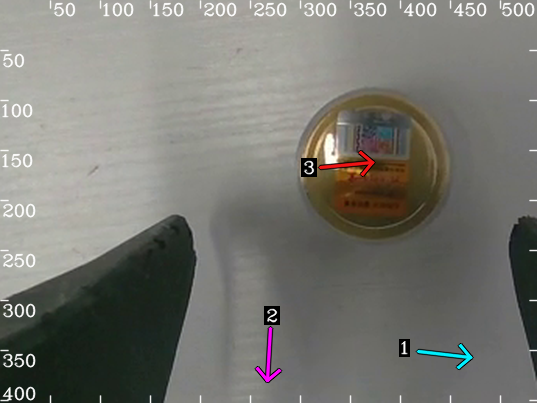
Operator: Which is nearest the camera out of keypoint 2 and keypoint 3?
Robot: Keypoint 3 is closest.
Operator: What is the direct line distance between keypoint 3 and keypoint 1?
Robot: Roughly 62 millimeters.
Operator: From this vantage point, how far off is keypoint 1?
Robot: About 162 millimeters.
